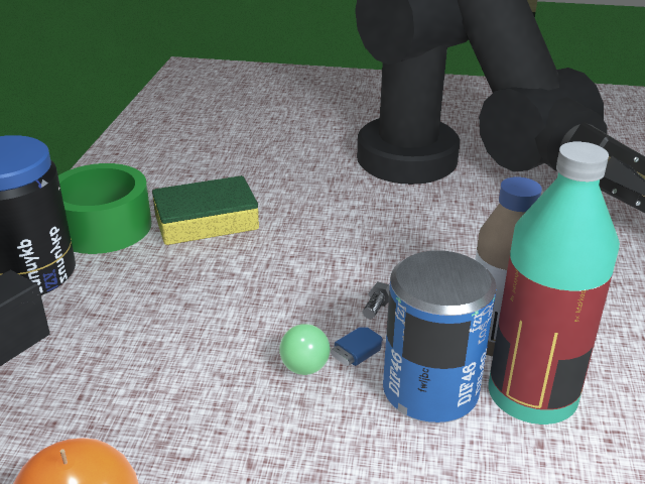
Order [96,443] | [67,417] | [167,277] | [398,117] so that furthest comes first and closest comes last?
[398,117] > [167,277] > [67,417] > [96,443]

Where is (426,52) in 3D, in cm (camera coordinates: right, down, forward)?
(10.9, -19.8, 82.2)

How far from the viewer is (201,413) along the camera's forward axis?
588mm

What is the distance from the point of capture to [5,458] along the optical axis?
0.551m

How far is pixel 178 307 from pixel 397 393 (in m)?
0.224

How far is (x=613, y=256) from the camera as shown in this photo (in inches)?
20.09

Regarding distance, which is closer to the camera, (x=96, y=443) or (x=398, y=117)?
(x=96, y=443)

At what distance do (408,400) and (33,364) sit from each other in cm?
30.2

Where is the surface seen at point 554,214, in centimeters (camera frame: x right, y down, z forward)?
(15.0, -1.8, 50.5)

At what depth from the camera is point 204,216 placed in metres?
0.771

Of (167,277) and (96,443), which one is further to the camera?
(167,277)

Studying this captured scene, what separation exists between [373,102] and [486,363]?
0.530 m

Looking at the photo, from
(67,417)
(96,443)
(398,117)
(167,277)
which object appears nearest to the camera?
(96,443)

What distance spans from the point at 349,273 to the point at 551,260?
26.5cm

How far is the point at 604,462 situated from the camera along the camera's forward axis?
552 millimetres

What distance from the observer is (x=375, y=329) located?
2.204 feet

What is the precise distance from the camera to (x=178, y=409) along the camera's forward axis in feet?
1.940

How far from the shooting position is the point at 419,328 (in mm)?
533

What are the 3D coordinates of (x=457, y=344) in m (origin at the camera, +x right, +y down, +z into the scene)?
(0.092, 0.070, 0.535)

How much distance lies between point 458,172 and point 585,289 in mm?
409

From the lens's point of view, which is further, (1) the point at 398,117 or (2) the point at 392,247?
(1) the point at 398,117

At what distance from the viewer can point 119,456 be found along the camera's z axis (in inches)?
18.86

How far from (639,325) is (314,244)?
12.12 inches
